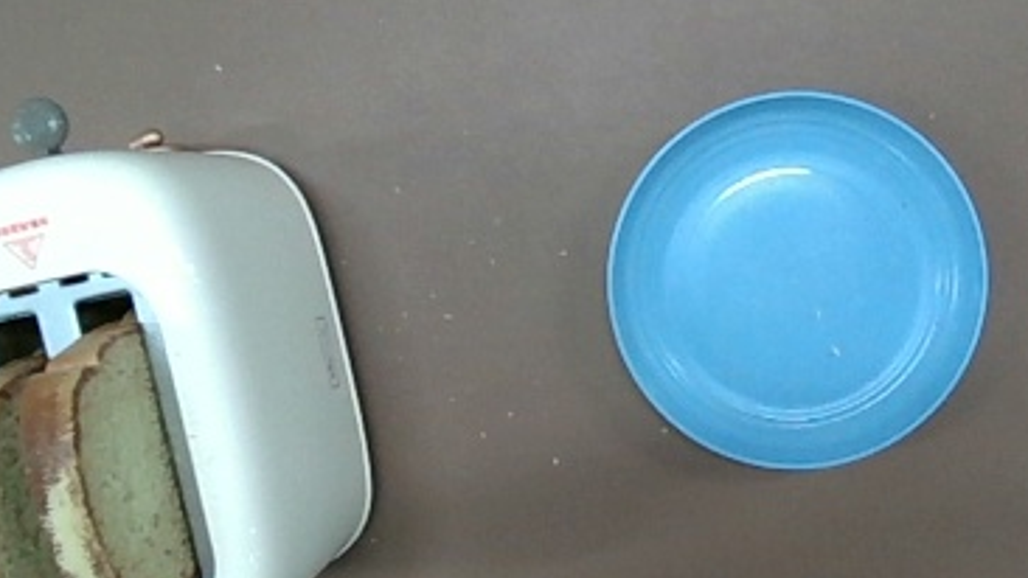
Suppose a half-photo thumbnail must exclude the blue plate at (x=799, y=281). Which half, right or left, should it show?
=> left
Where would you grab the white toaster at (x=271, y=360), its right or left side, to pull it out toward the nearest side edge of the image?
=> left
